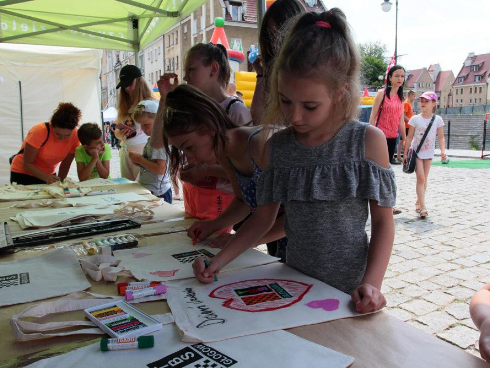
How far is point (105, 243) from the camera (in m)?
1.386
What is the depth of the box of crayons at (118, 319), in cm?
79.5
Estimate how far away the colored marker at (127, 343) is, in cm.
69.5
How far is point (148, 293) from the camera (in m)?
0.921
